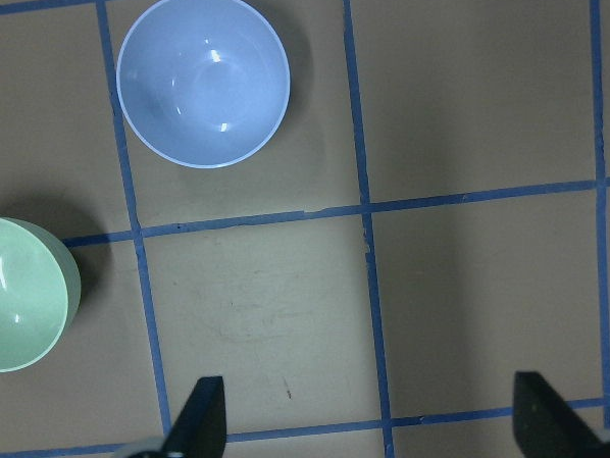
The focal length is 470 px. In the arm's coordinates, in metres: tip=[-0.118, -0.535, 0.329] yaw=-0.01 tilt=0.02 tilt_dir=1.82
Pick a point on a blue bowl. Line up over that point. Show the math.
Blue bowl: at (202, 70)
Where the gripper would land: (345, 240)
Offset right in the picture ≈ -0.138 m
Offset up in the picture ≈ 0.173 m
Picture right, in the arm's axes = (cos(yaw), sin(yaw)) = (cos(-0.01), sin(-0.01)) = (1.000, -0.010)
Picture up, in the arm's axes = (-sin(yaw), cos(yaw)) = (0.010, 1.000)
Move = offset right · picture right + offset up · picture up = -0.138 · (1.000, -0.010) + 0.173 · (0.010, 1.000) = (-0.136, 0.174) m
Goal = tip + move = (-0.118, -0.535) + (-0.136, 0.174) = (-0.254, -0.361) m
Length of the move = √((-0.136)² + 0.174²) = 0.221 m
Lined up before the move (within 0.02 m)? 0.221 ≥ 0.02, so no
